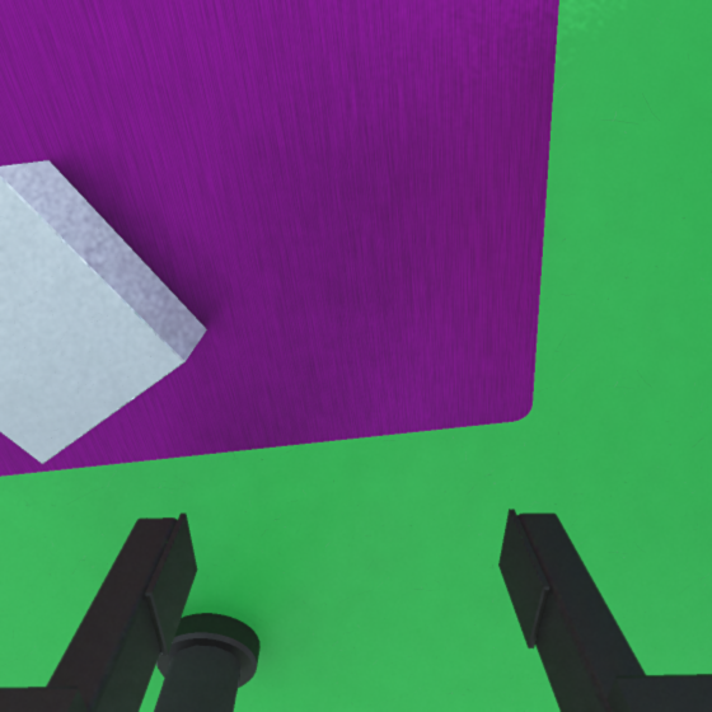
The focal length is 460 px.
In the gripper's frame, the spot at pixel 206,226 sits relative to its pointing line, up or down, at 5 cm up.
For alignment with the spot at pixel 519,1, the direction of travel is right.
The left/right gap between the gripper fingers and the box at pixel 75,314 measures 14 cm left.
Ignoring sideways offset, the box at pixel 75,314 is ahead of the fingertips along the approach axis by 14 cm.
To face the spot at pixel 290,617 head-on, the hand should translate 5 cm left and 30 cm down.
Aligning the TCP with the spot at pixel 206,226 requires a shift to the left.
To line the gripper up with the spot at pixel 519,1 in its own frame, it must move 15 cm up.
